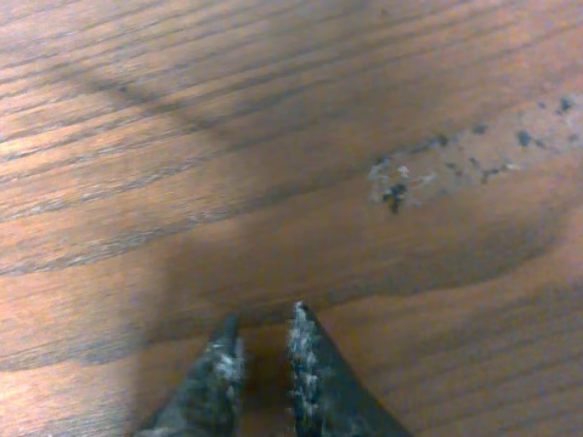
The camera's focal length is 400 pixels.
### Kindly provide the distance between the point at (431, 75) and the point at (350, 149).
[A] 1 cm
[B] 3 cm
B

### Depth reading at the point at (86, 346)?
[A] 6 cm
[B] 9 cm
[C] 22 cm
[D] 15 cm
B

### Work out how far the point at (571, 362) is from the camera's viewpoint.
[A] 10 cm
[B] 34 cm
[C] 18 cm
A

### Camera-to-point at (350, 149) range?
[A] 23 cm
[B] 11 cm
B

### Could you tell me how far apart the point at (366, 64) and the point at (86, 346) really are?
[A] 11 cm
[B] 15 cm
A

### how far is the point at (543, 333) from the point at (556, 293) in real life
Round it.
1 cm.

